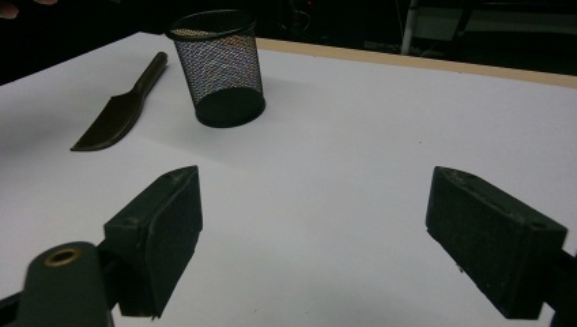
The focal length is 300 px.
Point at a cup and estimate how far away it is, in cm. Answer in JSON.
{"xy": [211, 36], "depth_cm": 25.7}
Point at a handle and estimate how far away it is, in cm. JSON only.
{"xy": [144, 83], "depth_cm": 39.4}
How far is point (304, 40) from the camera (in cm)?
195.3
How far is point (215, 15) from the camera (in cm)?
32.1
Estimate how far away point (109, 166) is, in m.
0.29
